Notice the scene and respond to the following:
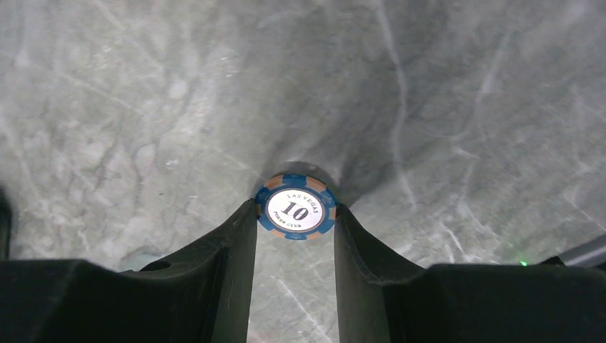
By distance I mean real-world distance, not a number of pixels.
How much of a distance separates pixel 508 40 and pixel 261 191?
0.369 ft

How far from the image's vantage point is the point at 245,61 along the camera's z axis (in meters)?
0.11

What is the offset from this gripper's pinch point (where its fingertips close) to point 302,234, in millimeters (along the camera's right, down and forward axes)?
(3, 13, 4)

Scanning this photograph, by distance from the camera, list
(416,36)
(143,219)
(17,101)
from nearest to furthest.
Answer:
(416,36)
(17,101)
(143,219)

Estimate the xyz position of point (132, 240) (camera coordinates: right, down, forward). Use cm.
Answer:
(-10.2, 4.1, 17.8)

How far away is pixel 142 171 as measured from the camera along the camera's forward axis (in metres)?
0.15

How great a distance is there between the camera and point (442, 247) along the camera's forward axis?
16.5 cm

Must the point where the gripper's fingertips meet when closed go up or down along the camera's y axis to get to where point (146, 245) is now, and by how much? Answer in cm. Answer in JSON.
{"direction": "down", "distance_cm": 2.5}

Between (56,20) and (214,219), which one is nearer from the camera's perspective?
(56,20)

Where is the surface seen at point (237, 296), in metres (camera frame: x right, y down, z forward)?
(-0.022, 0.038, 0.094)

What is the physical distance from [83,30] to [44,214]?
11.6 cm

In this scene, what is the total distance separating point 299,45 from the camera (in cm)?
10.9

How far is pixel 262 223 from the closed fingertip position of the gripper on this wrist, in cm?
1.9

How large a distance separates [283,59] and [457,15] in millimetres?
60

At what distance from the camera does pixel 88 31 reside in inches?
4.38

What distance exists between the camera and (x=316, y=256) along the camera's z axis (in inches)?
6.90

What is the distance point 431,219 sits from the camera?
154mm

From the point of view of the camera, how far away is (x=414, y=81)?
0.375ft

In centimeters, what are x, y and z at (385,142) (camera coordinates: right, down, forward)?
(3.2, -1.2, 13.0)

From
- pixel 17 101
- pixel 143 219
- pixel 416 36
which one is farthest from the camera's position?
pixel 143 219

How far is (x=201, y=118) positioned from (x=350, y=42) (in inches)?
2.65

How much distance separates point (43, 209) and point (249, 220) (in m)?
0.13

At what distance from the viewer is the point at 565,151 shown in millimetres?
127

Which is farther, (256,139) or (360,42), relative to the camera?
(256,139)

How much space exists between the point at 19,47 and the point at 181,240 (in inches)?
4.36

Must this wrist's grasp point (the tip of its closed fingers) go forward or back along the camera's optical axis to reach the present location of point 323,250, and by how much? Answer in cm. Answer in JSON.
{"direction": "forward", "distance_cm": 2.3}

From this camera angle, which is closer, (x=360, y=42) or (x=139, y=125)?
(x=360, y=42)
